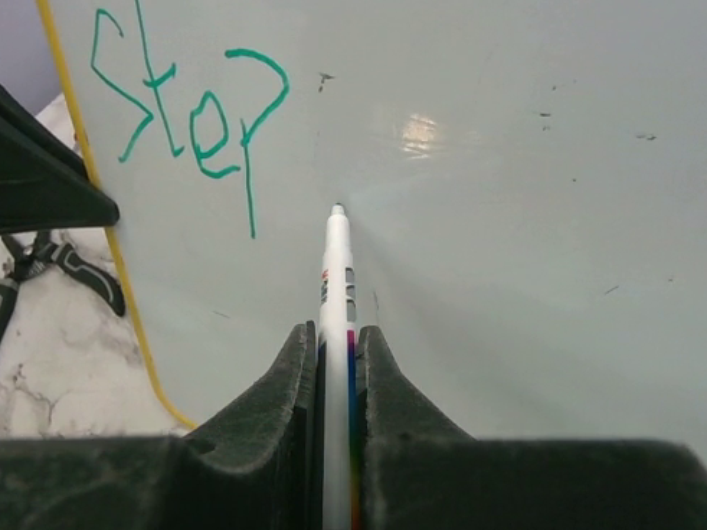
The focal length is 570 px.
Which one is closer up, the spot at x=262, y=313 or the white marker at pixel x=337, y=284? the white marker at pixel x=337, y=284
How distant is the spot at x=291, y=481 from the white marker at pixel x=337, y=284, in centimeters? approx. 8.2 centimeters
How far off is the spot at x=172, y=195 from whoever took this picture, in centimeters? approx. 24.8 centimeters
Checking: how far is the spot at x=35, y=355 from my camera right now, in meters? approx. 0.439 meters
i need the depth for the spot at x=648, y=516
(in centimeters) approx. 3.1 centimeters
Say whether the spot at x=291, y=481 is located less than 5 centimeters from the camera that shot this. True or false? false
